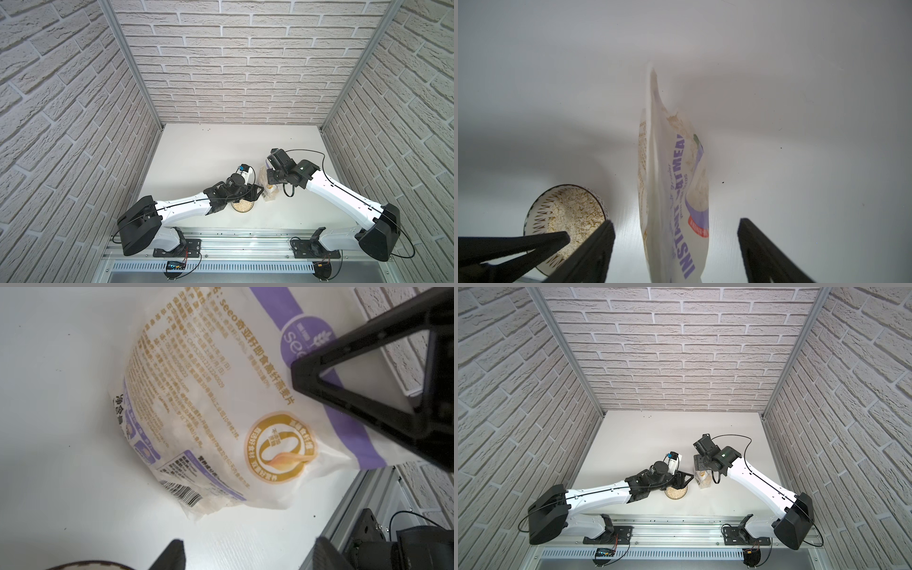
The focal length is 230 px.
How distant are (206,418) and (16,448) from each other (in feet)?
0.461

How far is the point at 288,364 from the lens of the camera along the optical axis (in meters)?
0.114

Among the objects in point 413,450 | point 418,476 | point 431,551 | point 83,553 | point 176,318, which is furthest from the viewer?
point 418,476

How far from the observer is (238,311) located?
11.5 centimetres

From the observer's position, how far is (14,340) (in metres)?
0.196

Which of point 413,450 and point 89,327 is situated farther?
point 89,327

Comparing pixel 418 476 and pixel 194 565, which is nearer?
pixel 194 565

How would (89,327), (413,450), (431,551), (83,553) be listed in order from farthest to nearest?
(431,551) → (89,327) → (83,553) → (413,450)

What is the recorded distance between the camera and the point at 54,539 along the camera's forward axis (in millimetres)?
181

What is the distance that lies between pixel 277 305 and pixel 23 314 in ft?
0.707

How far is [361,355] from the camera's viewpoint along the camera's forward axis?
9.6cm

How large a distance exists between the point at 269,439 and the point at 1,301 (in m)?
0.234

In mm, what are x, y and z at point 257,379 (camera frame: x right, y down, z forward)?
(17, -26, 124)

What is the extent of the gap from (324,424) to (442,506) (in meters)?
0.602

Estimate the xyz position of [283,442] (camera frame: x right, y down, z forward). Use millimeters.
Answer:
(33, 8, 132)

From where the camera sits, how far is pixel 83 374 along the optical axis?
0.713 ft

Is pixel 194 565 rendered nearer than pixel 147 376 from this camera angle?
No

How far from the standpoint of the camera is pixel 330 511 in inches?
14.72

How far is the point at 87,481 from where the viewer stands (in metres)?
0.200

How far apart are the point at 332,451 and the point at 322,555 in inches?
2.34

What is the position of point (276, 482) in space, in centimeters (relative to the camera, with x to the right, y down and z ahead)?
(3.1, 3.0, 14.0)

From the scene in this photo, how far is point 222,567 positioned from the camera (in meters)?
0.246

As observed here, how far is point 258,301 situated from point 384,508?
53.3 centimetres
